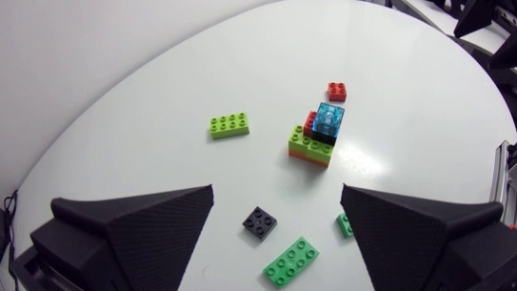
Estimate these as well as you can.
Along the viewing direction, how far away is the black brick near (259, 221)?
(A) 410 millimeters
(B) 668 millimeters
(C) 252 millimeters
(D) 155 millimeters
C

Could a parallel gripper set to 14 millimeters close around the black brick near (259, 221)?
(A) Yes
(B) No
B

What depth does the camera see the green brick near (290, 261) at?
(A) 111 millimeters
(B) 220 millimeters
B

